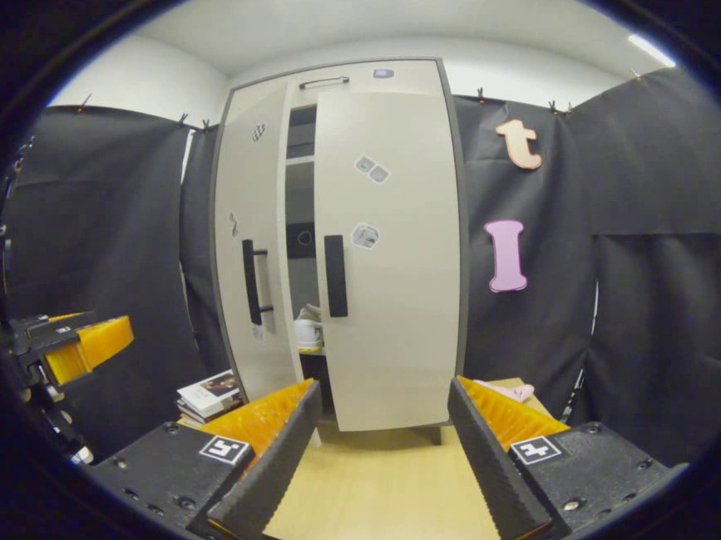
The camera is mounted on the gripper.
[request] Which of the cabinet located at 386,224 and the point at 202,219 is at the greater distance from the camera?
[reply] The point at 202,219, it's more distant.
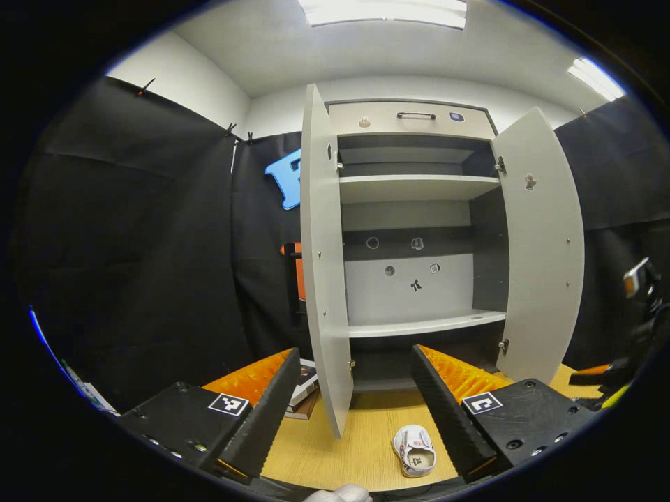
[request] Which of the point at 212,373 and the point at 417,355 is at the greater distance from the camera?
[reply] The point at 212,373, it's more distant.
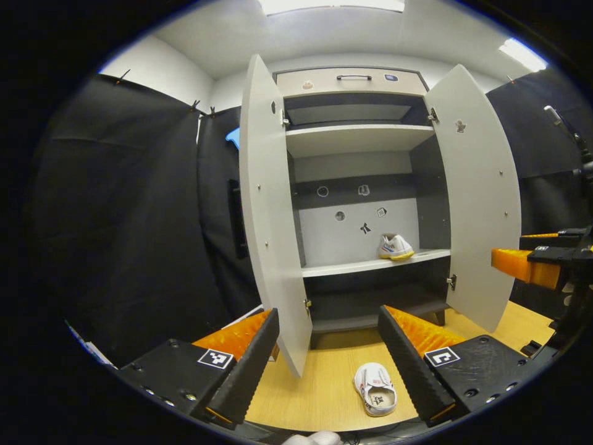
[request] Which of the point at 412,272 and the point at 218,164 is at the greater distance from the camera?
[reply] The point at 218,164, it's more distant.
